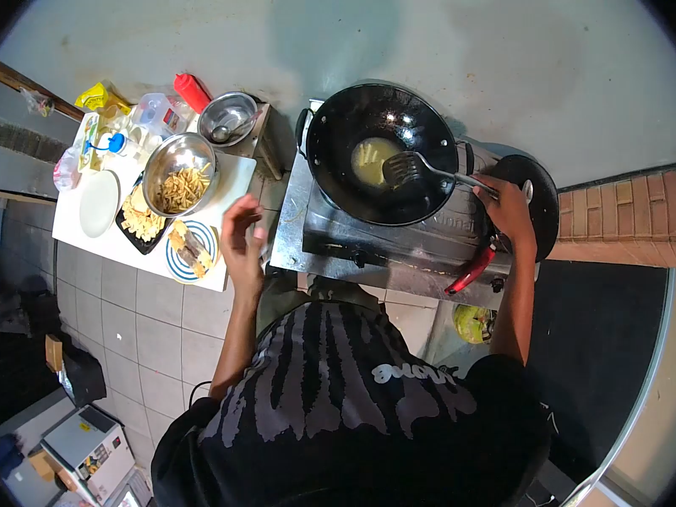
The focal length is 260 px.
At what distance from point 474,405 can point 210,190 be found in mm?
631

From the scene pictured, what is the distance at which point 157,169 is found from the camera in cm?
54.2

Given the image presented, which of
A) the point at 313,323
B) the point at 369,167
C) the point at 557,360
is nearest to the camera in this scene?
the point at 313,323

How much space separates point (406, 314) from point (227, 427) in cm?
141.4

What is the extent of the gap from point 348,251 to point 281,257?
19.3 cm

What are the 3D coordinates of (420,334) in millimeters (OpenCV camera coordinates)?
(510, 494, 1492)

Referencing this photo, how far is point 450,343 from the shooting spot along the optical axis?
55.43 inches

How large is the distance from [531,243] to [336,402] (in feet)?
1.210

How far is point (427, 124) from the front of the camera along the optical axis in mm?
512

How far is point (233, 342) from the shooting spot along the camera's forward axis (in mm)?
370

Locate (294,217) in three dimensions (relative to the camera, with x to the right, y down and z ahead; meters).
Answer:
(-0.118, -0.098, 0.692)

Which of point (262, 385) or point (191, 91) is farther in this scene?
point (191, 91)

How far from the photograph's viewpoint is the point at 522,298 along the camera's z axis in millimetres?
338

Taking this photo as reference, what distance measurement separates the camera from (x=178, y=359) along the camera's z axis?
1409mm

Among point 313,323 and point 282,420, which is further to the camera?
point 313,323

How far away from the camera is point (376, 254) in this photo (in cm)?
62.6

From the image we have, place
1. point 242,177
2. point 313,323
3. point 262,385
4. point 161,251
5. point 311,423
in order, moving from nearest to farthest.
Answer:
point 311,423
point 262,385
point 313,323
point 242,177
point 161,251

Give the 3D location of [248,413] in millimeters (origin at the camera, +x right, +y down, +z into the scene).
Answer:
(-88, 156, 209)

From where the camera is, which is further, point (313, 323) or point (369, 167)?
point (369, 167)

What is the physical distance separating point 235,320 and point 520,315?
453 millimetres

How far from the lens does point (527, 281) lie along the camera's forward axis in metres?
0.336

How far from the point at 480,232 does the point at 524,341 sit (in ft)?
1.077

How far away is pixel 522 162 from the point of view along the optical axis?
567 mm
